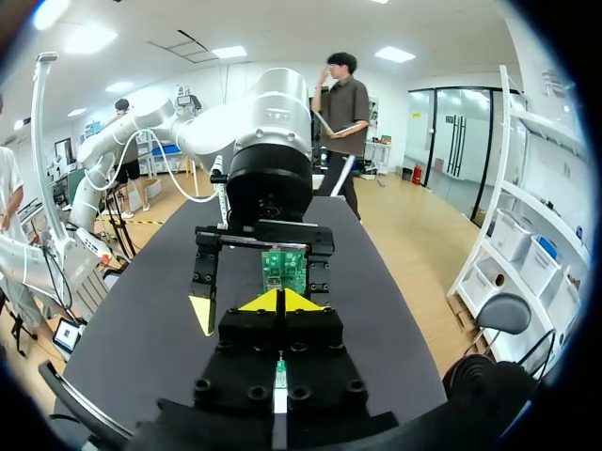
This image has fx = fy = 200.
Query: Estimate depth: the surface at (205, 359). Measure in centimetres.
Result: 23.7
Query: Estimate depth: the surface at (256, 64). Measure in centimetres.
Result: 316.7
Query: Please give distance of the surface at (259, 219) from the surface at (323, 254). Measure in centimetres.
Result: 6.9
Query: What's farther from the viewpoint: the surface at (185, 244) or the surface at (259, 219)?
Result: surface at (185, 244)
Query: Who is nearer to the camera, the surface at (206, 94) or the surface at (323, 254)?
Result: surface at (323, 254)
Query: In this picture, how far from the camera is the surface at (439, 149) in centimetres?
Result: 308.6
